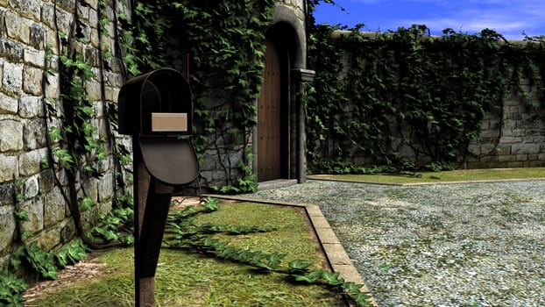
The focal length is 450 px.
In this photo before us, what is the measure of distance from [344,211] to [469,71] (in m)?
6.89

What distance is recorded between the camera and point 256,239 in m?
4.13

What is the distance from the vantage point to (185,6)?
6.30 m

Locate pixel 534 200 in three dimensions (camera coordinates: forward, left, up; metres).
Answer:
(6.54, -3.80, -0.68)

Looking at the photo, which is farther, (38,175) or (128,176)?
(128,176)

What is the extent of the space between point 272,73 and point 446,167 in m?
5.18

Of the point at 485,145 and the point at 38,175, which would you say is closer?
the point at 38,175

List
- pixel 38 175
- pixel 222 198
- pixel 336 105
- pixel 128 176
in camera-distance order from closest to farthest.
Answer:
pixel 38 175 → pixel 128 176 → pixel 222 198 → pixel 336 105

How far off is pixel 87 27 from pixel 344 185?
5144 mm

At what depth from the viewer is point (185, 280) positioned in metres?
3.03

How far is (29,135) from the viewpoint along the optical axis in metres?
3.05

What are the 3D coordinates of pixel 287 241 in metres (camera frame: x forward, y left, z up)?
(4.08, -0.14, -0.79)

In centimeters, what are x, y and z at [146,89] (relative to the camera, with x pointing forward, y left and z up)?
(222, 62, 32)

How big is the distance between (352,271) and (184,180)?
65.1 inches

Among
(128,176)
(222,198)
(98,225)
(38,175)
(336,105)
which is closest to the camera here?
(38,175)

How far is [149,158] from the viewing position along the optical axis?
211 cm

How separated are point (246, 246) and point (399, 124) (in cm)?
732

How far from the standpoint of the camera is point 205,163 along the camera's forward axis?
21.9 feet

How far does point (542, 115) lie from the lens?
11.4 m

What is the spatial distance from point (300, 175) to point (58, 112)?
5178mm

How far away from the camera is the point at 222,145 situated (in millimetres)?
6766

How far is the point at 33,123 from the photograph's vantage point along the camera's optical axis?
3113 millimetres

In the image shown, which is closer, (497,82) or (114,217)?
(114,217)
